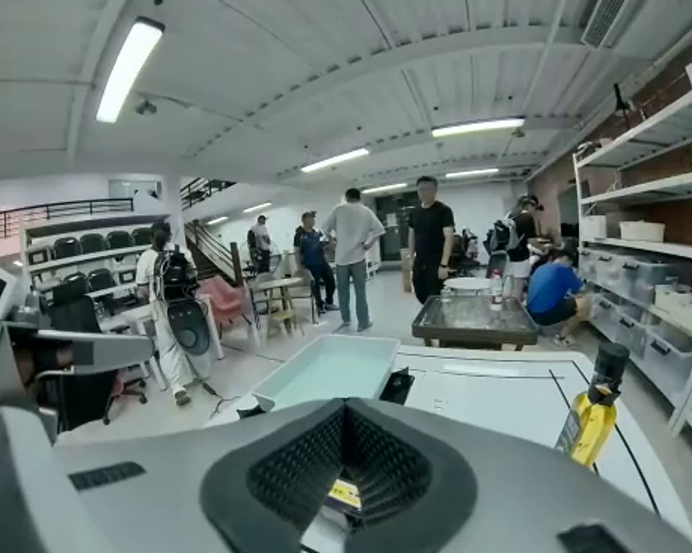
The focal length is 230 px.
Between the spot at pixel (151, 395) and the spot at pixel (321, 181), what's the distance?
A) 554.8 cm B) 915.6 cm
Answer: A
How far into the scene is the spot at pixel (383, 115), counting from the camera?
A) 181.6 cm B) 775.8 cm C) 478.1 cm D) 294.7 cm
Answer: D
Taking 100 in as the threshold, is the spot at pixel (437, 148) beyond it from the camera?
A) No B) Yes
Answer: B
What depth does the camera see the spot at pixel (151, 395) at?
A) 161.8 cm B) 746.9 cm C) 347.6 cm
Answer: A
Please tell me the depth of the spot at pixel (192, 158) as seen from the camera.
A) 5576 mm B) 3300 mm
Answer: B
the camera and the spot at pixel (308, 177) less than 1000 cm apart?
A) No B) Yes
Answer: B
